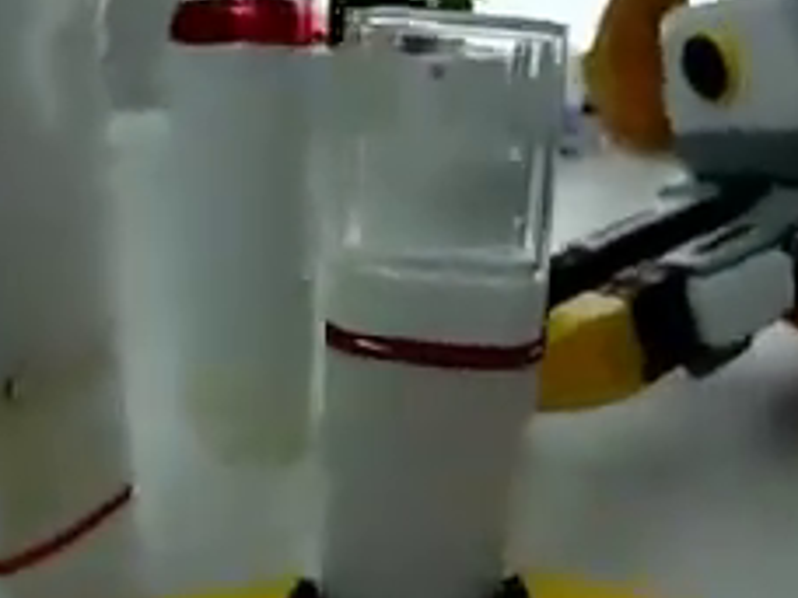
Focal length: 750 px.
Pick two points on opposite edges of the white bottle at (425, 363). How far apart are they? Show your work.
Actual size ≈ 2.8 cm
Edge pixels: (325, 357), (538, 370)
Apparent size = √((538 − 325)² + (370 − 357)²) = 213 px
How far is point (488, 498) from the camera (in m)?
0.099
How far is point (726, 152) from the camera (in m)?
0.244
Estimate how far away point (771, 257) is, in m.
0.189
